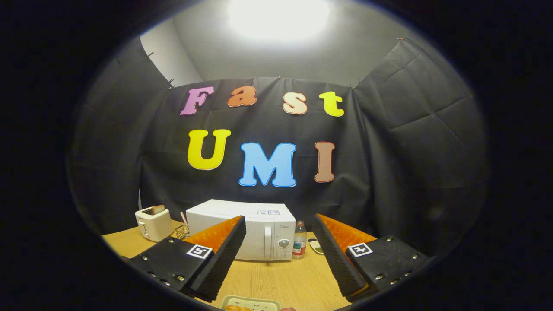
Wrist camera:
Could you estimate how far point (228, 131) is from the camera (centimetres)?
Its depth is about 87.4 centimetres.
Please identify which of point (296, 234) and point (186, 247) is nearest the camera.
Going with point (186, 247).
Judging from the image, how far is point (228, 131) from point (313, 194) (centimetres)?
70.8 centimetres or so.
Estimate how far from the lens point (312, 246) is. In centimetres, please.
The depth is 53.5 centimetres.
